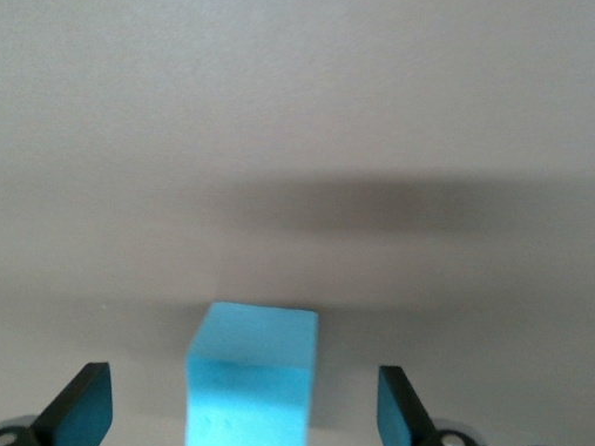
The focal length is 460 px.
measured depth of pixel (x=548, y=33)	22 centimeters
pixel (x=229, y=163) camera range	24 centimeters
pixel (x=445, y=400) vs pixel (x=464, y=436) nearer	Pixel (x=464, y=436)
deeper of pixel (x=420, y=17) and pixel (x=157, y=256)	Pixel (x=157, y=256)
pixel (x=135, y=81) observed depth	23 centimeters
